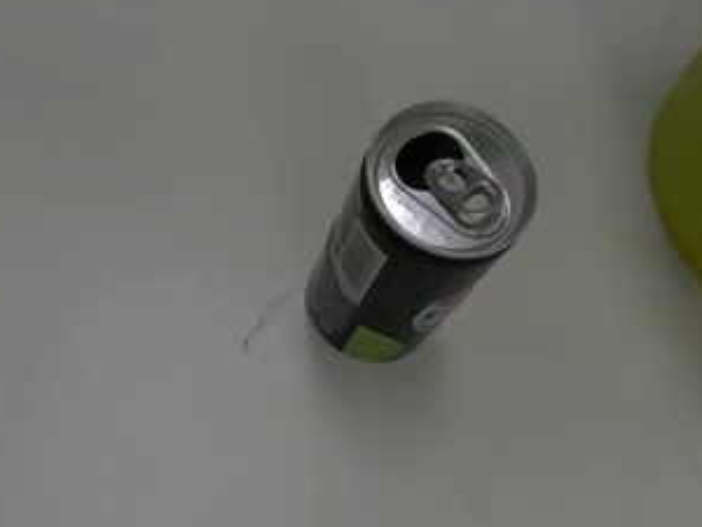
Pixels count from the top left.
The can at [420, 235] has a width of 0.050 m.
